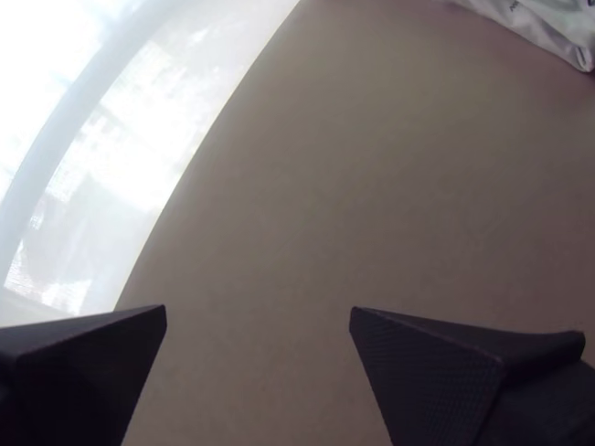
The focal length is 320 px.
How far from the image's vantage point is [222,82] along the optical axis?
1.770ft

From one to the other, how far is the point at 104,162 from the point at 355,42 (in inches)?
16.33

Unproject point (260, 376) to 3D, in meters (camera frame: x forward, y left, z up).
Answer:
(0.225, 0.026, -0.120)

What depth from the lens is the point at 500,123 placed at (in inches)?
8.71

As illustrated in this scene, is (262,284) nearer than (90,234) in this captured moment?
Yes

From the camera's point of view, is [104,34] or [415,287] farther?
[104,34]

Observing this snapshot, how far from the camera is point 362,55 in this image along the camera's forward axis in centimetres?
34.4

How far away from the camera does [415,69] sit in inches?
11.52

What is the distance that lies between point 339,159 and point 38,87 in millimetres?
449

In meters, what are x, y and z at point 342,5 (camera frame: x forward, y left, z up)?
(0.431, -0.086, 0.358)

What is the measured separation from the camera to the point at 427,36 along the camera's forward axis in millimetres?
308

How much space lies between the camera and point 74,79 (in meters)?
0.366

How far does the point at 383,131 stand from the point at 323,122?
7.1cm

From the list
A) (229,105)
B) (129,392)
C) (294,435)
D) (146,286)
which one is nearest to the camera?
(129,392)

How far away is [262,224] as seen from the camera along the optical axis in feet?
0.974

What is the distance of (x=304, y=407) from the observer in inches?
7.82

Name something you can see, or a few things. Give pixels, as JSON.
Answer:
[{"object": "shirt", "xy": [554, 19]}]

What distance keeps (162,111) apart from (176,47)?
0.131 m
